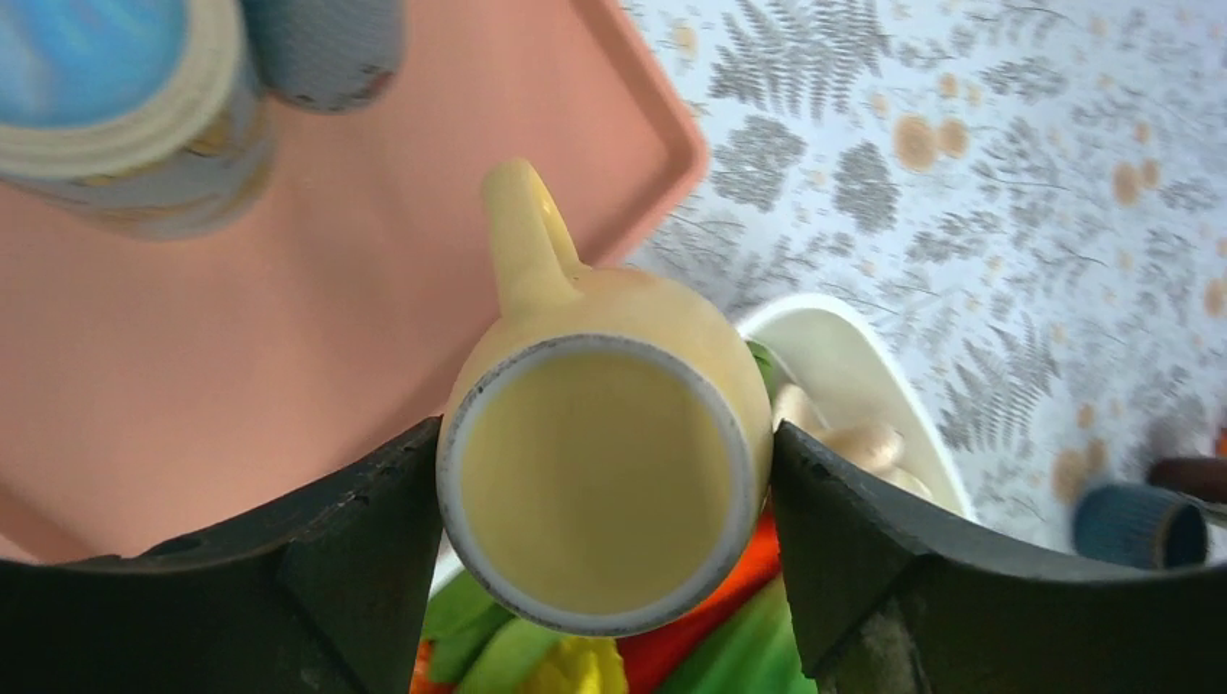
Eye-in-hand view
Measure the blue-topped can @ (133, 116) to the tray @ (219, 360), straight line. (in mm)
approximately 131 millimeters
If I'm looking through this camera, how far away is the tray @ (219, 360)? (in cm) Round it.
approximately 26 centimeters
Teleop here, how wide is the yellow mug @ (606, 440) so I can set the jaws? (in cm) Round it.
approximately 6 centimeters
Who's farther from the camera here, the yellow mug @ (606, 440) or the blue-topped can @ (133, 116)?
the blue-topped can
